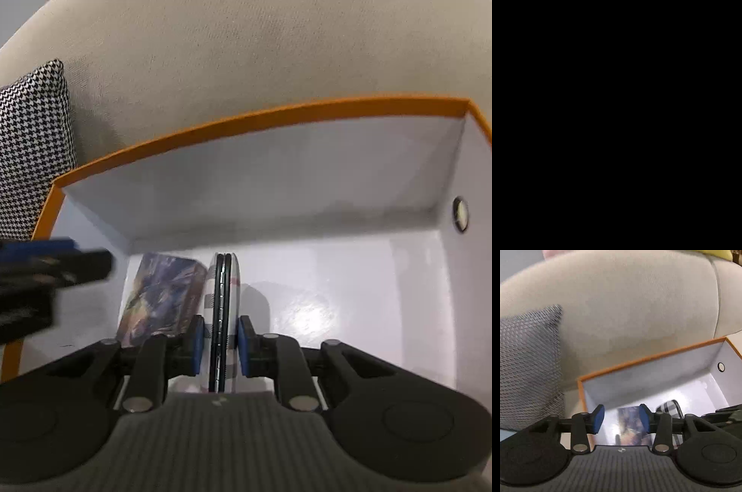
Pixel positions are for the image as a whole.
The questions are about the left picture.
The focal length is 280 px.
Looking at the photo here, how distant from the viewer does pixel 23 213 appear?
22.8 centimetres

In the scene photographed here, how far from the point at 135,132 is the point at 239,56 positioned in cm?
13.2

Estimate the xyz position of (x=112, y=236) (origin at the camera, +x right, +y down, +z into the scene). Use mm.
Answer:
(-119, -9, 238)

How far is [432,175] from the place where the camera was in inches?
6.01

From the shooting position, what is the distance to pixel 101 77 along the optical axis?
22.4 cm

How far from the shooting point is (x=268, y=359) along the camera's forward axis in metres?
0.089

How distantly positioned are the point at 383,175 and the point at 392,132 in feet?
0.118

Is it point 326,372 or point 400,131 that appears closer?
point 326,372

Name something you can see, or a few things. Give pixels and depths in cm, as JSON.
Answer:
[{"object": "thin plaid-patterned case", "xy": [223, 288], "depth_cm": 13.2}, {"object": "round eyelet", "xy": [460, 214], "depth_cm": 15.6}, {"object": "box floor", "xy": [340, 303], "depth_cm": 19.1}]

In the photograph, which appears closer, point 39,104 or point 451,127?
point 451,127

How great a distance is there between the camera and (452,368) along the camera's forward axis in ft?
0.479

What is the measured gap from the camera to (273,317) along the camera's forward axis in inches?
7.78

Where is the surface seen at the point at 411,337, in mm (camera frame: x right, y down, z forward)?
(115, 61, 166)

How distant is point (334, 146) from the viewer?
0.148 metres

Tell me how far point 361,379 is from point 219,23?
0.864 ft

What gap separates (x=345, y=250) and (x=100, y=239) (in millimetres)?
199

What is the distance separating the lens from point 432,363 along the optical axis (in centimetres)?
15.3
